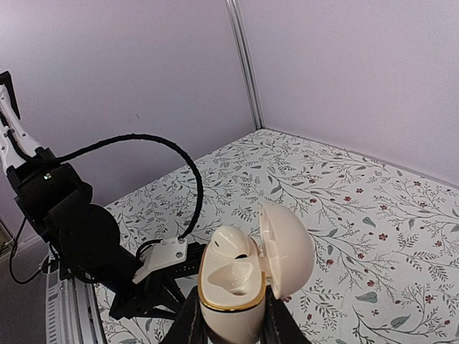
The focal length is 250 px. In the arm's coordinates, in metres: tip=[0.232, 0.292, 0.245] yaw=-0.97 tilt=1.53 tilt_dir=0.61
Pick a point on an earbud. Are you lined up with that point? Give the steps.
Earbud: pixel (228, 241)
Spot straight below the gripper: (233, 295)
Error right in the picture ≈ 0.004 m
Error up in the picture ≈ 0.008 m
Picture right, in the arm's axes = (cos(yaw), sin(yaw)) = (cos(-0.97), sin(-0.97)) = (0.565, -0.825)
Picture up, in the arm's axes = (-sin(yaw), cos(yaw)) = (0.825, 0.565)
Move = error right · picture right + error up · picture up = 0.004 · (0.565, -0.825) + 0.008 · (0.825, 0.565) = (0.009, 0.001) m
Goal = tip + move = (0.232, 0.292) + (0.009, 0.001) = (0.241, 0.293) m
Length of the move = √(0.009² + 0.001²) = 0.009 m
Lined up (within 0.02 m)? 0.009 < 0.02, so yes
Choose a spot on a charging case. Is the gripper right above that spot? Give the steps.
Charging case: pixel (237, 271)
Spot straight below the gripper: (233, 295)
Error right in the picture ≈ 0.007 m
Error up in the picture ≈ -0.005 m (as if seen from straight overhead; perspective puts the point's pixel above the landing spot)
Picture right, in the arm's axes = (cos(yaw), sin(yaw)) = (cos(-0.97), sin(-0.97)) = (0.565, -0.825)
Picture up, in the arm's axes = (-sin(yaw), cos(yaw)) = (0.825, 0.565)
Move = error right · picture right + error up · picture up = 0.007 · (0.565, -0.825) + (-0.005) · (0.825, 0.565) = (0.000, -0.009) m
Goal = tip + move = (0.232, 0.292) + (0.000, -0.009) = (0.232, 0.283) m
Length of the move = √(0.000² + (-0.009)²) = 0.009 m
Lined up (within 0.02 m)? 0.009 < 0.02, so yes
